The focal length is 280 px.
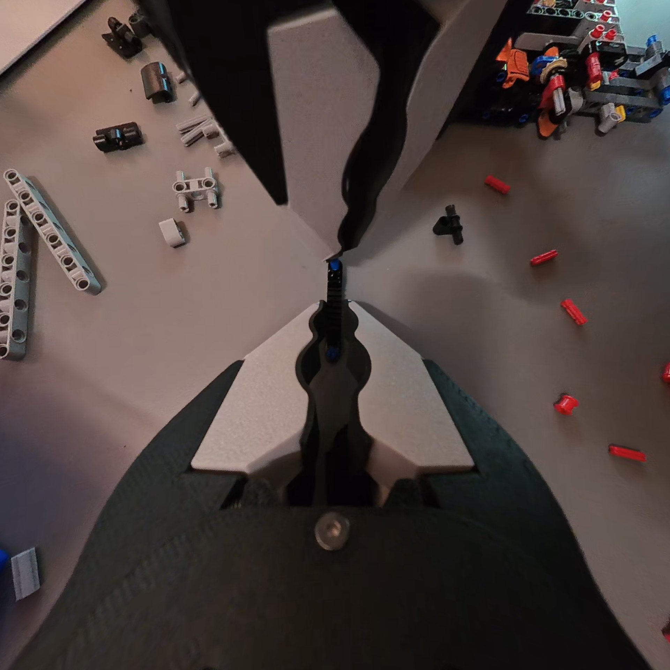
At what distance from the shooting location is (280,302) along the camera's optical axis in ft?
0.506

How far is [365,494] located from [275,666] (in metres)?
0.105

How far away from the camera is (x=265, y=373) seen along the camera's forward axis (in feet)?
0.293

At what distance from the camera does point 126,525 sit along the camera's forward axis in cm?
5.3

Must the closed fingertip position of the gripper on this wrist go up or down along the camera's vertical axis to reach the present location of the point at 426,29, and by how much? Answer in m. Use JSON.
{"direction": "up", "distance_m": 0.051}

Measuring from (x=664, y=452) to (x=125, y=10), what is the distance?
42.9 cm

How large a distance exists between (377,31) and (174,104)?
6.94 inches

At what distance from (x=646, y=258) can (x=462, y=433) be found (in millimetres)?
198

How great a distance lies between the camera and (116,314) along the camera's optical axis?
14.9 cm

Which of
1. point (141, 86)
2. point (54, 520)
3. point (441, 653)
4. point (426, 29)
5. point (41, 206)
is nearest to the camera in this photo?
point (441, 653)

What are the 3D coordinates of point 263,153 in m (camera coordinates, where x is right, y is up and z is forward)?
(-0.016, 0.042, 0.065)

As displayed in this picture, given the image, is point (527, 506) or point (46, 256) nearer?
point (527, 506)

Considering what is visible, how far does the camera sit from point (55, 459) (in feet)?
0.433

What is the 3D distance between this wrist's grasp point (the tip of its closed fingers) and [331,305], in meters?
0.003

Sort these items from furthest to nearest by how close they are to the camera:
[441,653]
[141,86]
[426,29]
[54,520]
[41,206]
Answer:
[141,86]
[41,206]
[54,520]
[426,29]
[441,653]

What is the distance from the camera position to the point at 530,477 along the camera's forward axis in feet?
0.201

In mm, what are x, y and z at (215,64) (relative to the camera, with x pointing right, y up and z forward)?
(-19, 44, 46)

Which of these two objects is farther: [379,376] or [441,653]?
[379,376]

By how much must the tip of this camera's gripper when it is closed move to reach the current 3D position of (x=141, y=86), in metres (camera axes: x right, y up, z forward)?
(-0.125, 0.145, 0.030)

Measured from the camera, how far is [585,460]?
142 mm

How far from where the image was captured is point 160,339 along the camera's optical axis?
0.147 m

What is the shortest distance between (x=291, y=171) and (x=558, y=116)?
0.197m

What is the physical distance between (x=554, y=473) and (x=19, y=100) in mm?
376

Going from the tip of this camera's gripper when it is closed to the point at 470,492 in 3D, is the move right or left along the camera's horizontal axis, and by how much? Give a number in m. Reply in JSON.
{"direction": "right", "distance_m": 0.028}

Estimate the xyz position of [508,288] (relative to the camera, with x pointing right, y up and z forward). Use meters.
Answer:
(0.100, 0.027, 0.162)

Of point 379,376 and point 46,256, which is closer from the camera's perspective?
point 379,376

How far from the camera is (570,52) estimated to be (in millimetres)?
164
